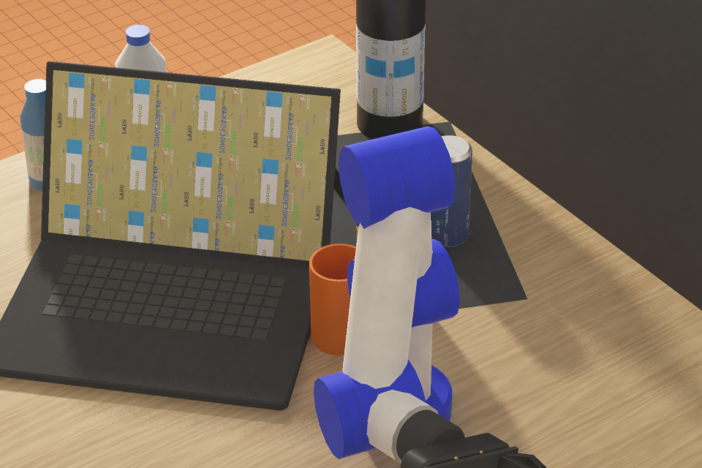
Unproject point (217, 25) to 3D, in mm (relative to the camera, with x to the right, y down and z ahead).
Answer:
(-305, -477, 4173)

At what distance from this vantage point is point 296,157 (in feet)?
7.012

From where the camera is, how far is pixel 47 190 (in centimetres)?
219.8

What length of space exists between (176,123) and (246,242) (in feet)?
0.535

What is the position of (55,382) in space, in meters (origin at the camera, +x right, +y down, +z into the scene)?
(-0.327, 0.164, 2.023)

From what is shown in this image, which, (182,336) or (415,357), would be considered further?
(182,336)

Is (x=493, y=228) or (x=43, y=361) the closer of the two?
(x=43, y=361)

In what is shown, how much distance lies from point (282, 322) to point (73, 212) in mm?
306

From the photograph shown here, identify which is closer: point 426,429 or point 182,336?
point 426,429

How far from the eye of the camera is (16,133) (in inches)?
151.07

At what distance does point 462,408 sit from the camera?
1992 millimetres

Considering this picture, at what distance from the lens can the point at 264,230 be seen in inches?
85.18

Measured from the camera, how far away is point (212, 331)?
2075 mm

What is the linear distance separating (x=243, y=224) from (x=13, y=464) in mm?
417

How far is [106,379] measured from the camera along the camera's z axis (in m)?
2.014

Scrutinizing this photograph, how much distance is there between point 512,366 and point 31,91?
2.244 ft

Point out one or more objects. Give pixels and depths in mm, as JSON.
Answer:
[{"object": "laptop", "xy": [175, 235], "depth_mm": 2183}]

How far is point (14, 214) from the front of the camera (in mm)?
2272
